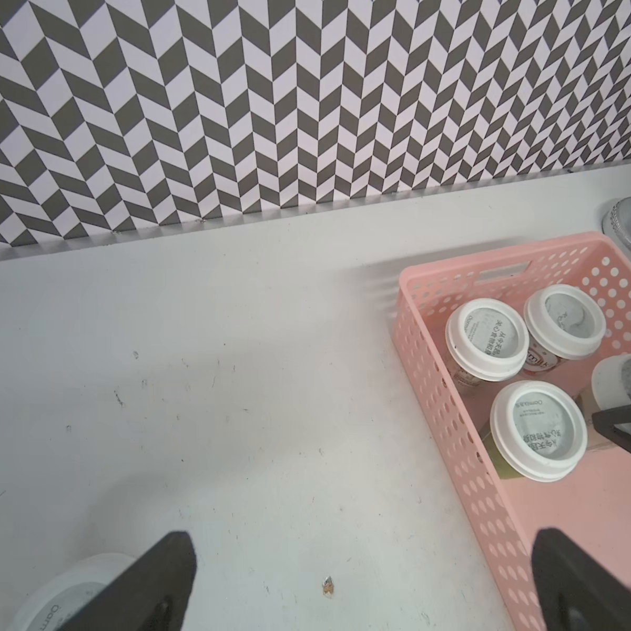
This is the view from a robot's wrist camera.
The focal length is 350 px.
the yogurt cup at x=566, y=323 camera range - 34 cm
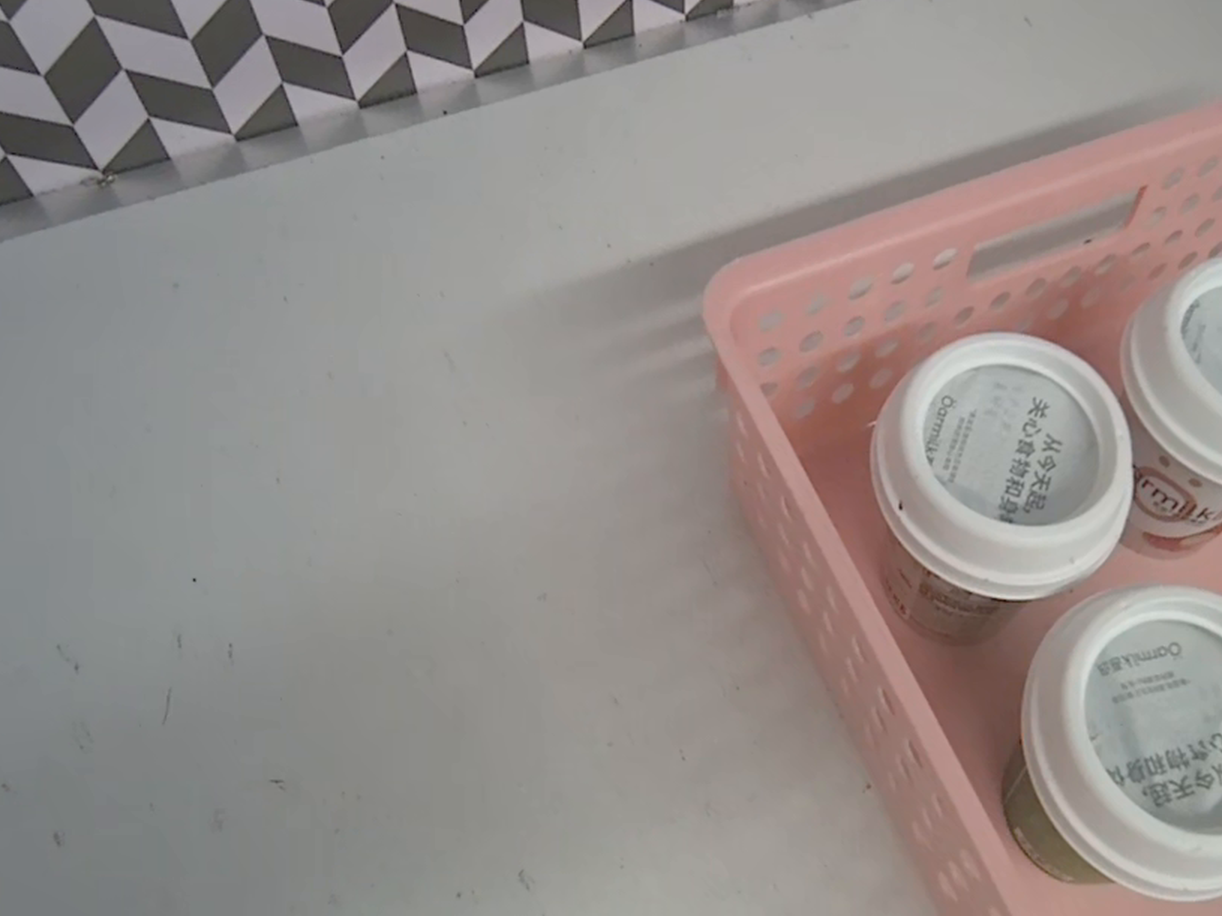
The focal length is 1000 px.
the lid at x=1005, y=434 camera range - 29 cm
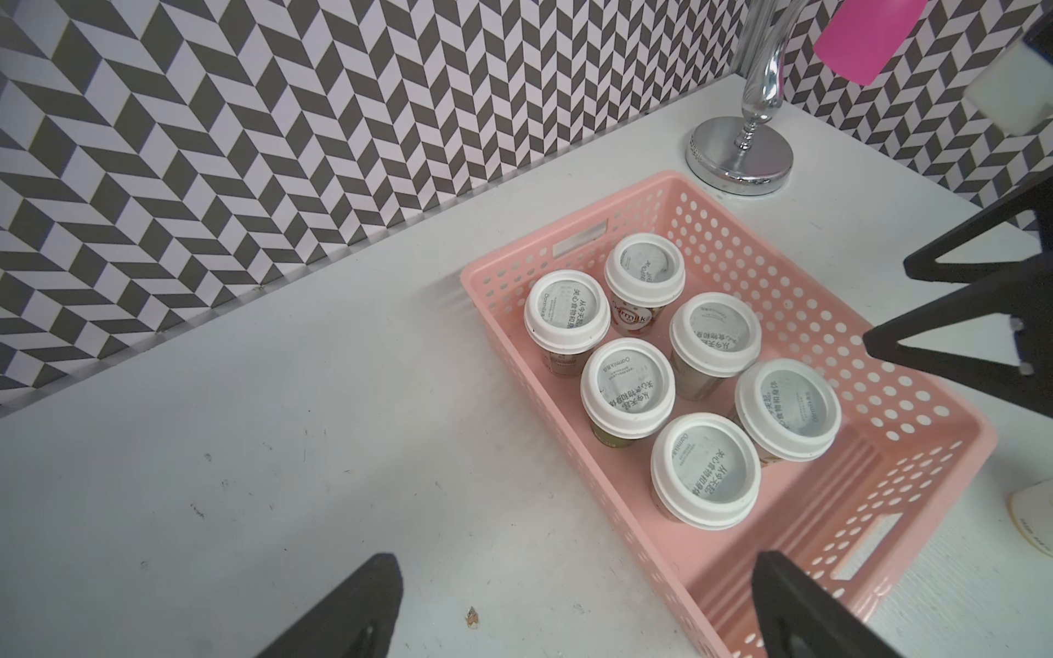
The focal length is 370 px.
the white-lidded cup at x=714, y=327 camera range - 31 cm
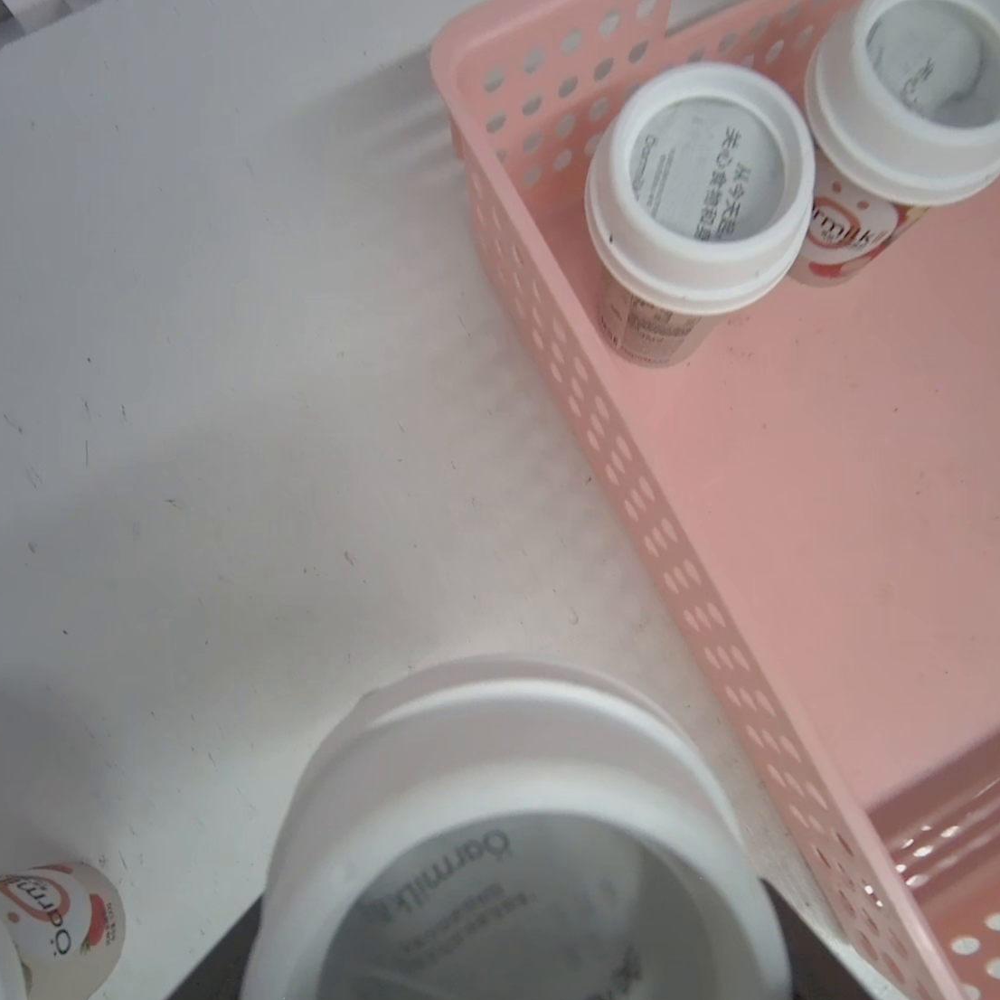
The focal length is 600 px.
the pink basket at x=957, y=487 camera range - 25 cm
